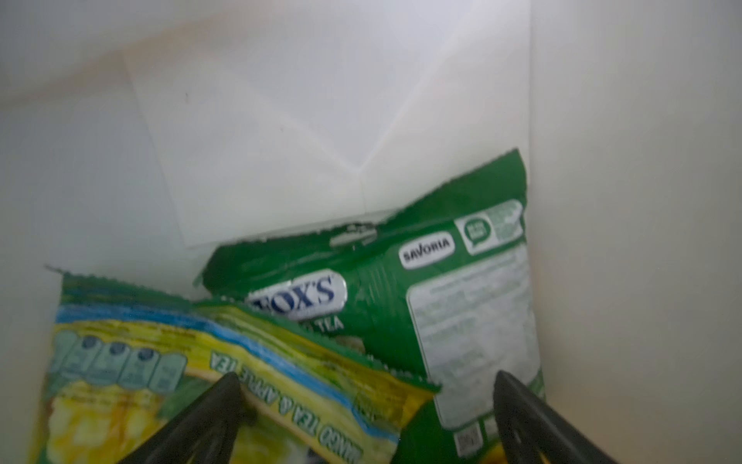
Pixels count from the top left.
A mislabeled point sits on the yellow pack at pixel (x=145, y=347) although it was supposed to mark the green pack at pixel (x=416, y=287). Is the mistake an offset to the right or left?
left
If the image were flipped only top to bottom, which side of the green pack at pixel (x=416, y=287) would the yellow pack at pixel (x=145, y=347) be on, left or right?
left
